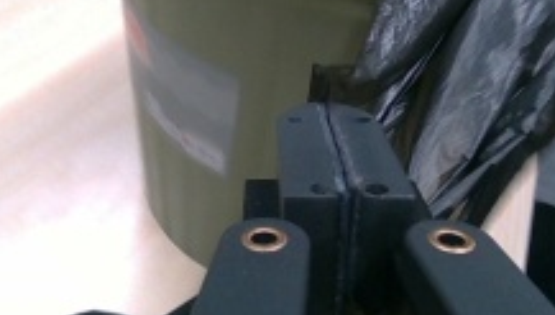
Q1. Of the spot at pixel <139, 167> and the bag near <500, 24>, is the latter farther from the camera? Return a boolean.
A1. False

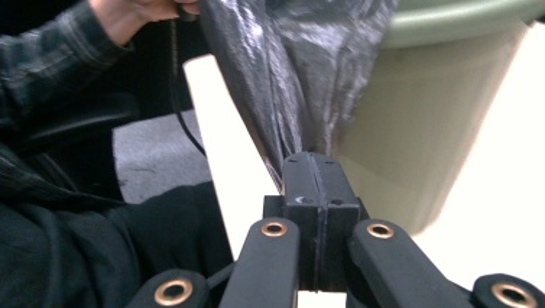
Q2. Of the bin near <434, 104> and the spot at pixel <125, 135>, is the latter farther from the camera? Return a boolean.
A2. True

